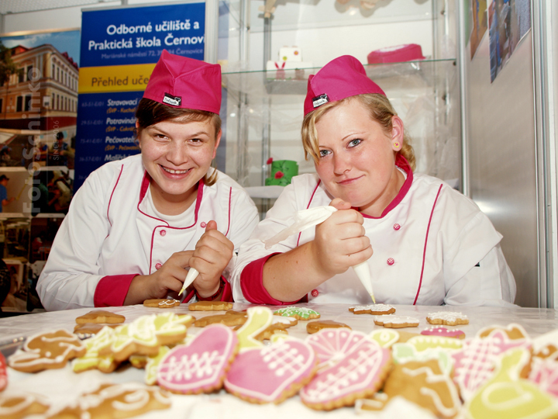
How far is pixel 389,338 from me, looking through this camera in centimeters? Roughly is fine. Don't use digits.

sixty-six centimetres

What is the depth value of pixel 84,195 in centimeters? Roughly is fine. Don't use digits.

one hundred thirty-five centimetres

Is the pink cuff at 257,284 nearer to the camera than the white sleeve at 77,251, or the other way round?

the pink cuff

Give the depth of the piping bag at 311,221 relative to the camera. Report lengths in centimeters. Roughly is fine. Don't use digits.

ninety-five centimetres

